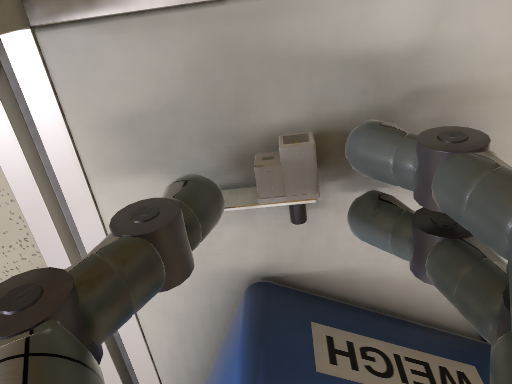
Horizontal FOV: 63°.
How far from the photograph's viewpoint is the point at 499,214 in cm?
7.7

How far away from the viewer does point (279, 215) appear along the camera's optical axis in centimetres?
15.9

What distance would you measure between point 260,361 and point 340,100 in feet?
0.291

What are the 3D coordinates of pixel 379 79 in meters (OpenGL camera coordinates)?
(0.039, 0.036, -0.133)

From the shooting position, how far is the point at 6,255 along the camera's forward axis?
101.6cm

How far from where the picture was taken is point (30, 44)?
13.2cm

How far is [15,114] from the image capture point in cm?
14.8

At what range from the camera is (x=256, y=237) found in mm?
164

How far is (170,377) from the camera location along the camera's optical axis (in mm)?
206

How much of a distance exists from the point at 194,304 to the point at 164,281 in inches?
3.23

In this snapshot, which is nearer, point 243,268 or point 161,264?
point 161,264

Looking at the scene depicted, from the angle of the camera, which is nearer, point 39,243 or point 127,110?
point 127,110

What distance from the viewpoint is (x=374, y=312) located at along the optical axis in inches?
6.94

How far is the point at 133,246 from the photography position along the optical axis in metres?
0.097

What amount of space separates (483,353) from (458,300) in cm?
10.4

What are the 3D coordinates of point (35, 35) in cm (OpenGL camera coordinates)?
(-6.9, 4.9, -13.1)

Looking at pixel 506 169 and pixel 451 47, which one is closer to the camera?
pixel 506 169

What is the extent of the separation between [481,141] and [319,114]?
0.055 m

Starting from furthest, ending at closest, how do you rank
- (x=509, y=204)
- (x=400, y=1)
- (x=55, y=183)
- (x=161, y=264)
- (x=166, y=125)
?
(x=55, y=183), (x=166, y=125), (x=400, y=1), (x=161, y=264), (x=509, y=204)

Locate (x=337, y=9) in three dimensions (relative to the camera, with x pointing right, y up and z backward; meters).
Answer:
(0.024, 0.054, -0.124)

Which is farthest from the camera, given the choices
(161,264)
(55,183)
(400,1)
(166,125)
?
(55,183)

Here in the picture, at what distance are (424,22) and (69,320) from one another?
122mm

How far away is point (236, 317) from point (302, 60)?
10.3 cm
